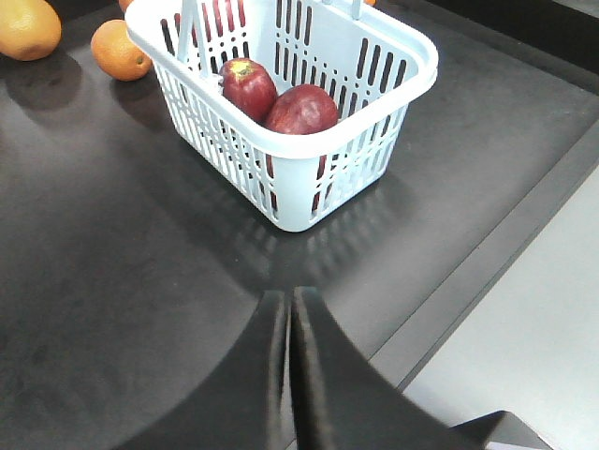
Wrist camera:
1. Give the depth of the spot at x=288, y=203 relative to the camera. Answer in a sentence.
The depth of the spot at x=288, y=203 is 40.6 centimeters.
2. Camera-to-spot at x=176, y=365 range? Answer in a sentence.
Looking through the camera, the spot at x=176, y=365 is about 37.7 centimeters away.
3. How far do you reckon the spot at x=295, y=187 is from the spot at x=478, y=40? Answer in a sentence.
The distance from the spot at x=295, y=187 to the spot at x=478, y=40 is 46.3 centimeters.
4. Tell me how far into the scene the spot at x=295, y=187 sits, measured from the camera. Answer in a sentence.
The z-distance from the camera to the spot at x=295, y=187 is 38.2 centimeters.
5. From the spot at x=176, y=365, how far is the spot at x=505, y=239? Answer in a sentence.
The distance from the spot at x=176, y=365 to the spot at x=505, y=239 is 31.2 centimeters.
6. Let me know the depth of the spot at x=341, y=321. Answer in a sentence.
The distance from the camera to the spot at x=341, y=321 is 39.7 centimeters.
